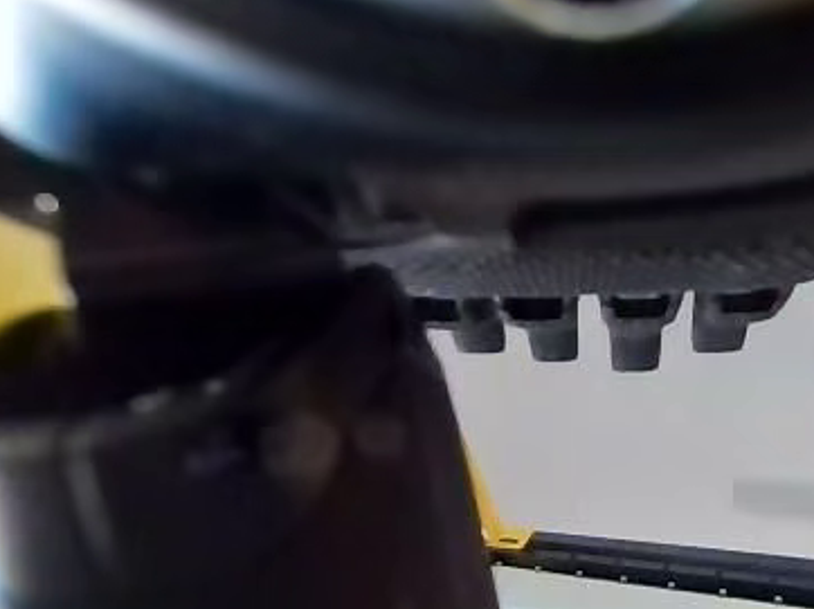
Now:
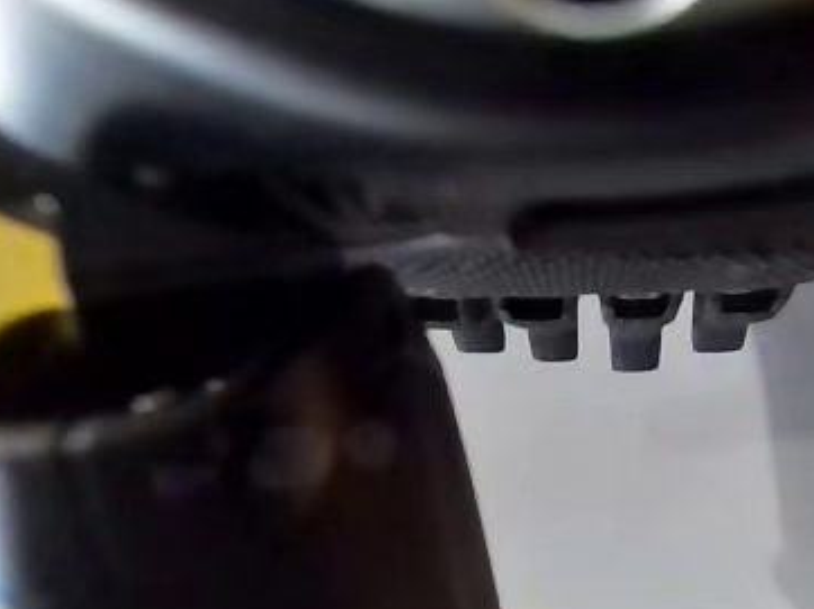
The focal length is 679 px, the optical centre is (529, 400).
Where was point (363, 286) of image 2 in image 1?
on the gripper
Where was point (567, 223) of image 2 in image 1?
on the gripper
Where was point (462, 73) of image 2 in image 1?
moved
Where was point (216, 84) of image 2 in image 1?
moved
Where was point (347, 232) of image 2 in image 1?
on the gripper
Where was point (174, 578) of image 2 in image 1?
on the gripper
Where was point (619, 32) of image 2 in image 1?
moved
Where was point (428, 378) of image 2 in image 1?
on the gripper
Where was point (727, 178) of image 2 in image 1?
on the gripper
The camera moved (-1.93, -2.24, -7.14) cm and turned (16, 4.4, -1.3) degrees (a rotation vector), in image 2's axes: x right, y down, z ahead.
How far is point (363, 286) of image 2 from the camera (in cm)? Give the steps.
In image 1: it moves with the camera, so can't triangulate
Depth ≈ 7.7 cm
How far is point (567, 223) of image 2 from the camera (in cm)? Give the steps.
In image 1: it moves with the camera, so can't triangulate
Depth ≈ 7.6 cm
